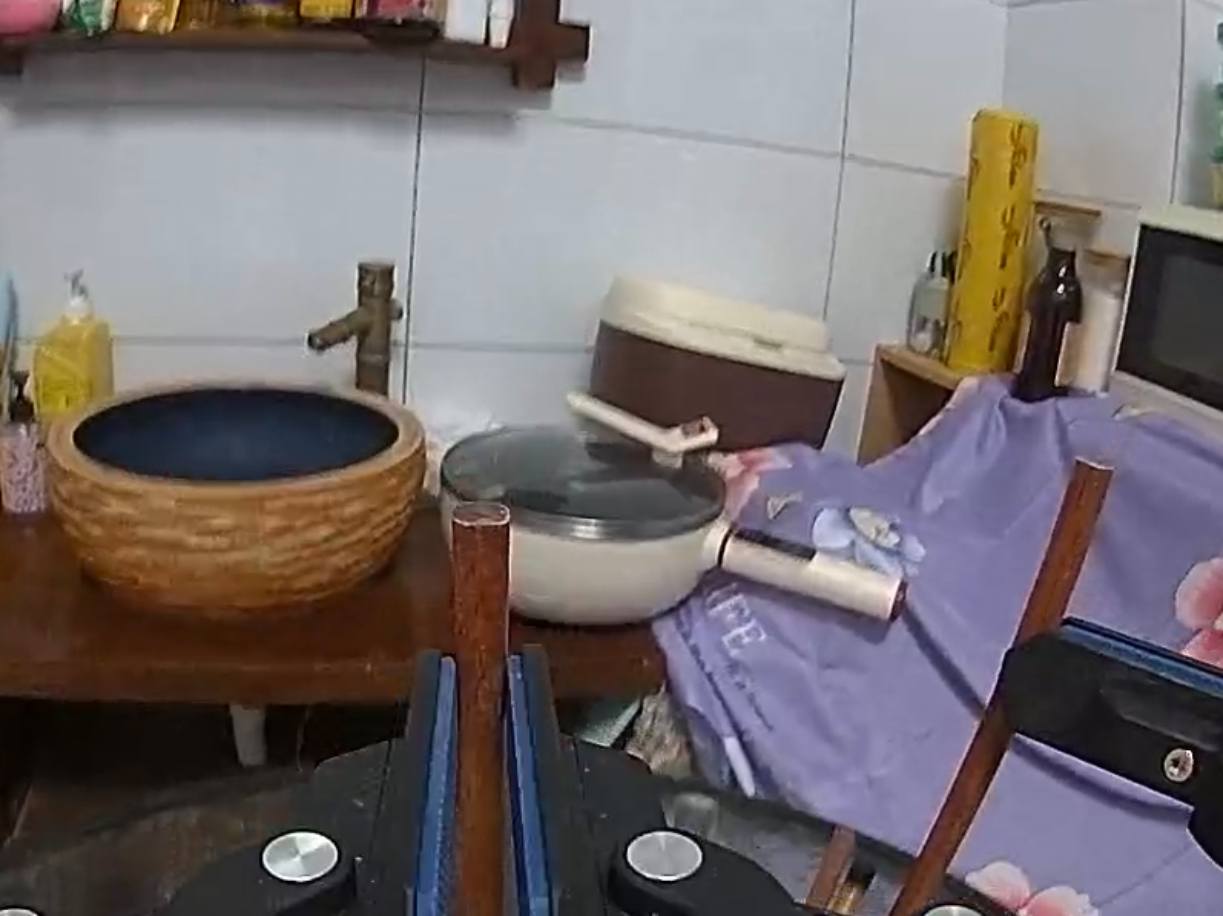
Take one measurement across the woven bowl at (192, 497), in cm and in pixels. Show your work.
True span ≈ 34.8 cm
Opposite edges: (51, 500), (416, 500)
Apparent span = 416 - 51 = 365 px
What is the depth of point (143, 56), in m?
1.04
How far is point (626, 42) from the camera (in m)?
1.14
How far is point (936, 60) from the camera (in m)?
1.22
